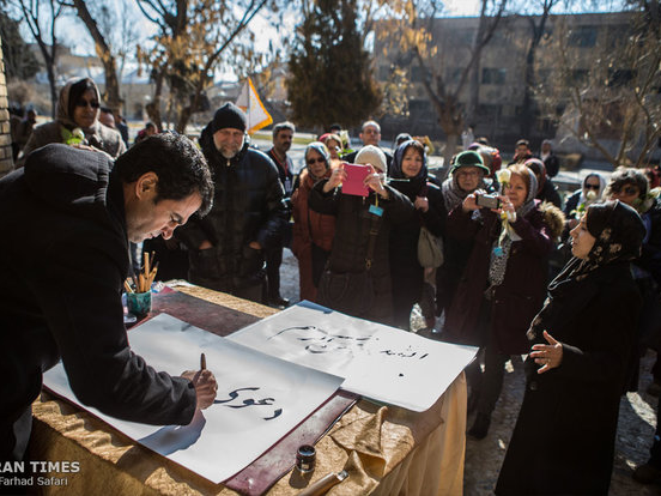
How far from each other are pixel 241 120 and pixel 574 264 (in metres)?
2.18

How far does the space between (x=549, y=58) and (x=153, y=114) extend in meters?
10.5

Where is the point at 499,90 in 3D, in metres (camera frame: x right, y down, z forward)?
(11.11, -10.34, 30.63)

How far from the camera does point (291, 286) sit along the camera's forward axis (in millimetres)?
5601

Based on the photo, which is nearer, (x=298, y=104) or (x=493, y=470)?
(x=493, y=470)

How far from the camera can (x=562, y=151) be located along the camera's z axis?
26.6 metres

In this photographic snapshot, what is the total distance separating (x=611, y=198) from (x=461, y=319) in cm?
143

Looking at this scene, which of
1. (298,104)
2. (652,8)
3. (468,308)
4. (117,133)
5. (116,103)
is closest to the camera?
(468,308)

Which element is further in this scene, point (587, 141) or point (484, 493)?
point (587, 141)

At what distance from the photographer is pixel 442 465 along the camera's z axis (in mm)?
1748

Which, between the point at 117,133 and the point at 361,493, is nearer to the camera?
the point at 361,493

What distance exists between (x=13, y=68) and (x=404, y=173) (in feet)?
76.4

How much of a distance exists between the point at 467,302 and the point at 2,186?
8.93 ft

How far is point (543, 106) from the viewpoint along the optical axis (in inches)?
817

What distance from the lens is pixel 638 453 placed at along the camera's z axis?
2.97 metres

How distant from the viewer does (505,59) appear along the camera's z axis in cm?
3007

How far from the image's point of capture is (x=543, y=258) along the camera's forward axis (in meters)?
2.96

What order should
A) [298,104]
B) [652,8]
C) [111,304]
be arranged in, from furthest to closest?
1. [298,104]
2. [652,8]
3. [111,304]

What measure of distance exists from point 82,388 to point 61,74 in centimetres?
3980

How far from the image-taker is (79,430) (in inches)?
49.5

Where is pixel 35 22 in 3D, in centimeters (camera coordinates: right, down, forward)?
(-901, -689, 1395)

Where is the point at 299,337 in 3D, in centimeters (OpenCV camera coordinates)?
(-12, 36, 186)

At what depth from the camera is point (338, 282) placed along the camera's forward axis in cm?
323
